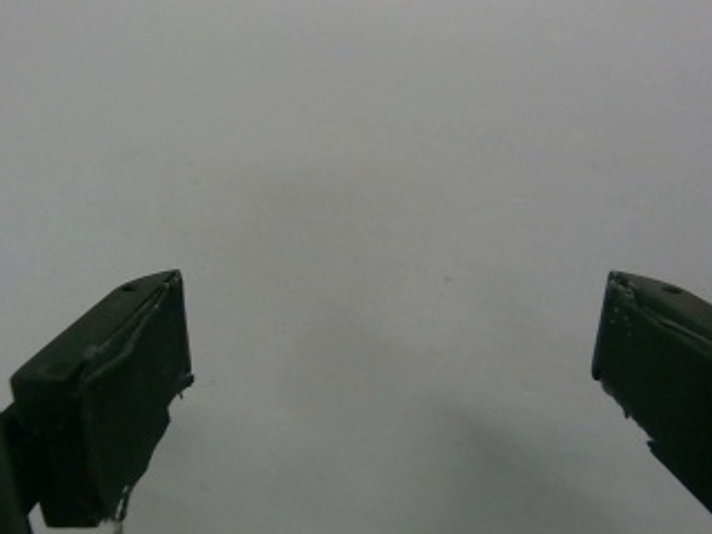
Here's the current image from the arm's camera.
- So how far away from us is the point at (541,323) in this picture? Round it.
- 15 cm
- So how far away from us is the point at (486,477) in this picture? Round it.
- 12 cm
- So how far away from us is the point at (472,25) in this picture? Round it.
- 22 cm
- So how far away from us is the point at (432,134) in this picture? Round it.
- 18 cm
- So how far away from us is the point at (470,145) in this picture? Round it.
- 18 cm
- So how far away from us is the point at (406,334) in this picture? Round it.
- 14 cm
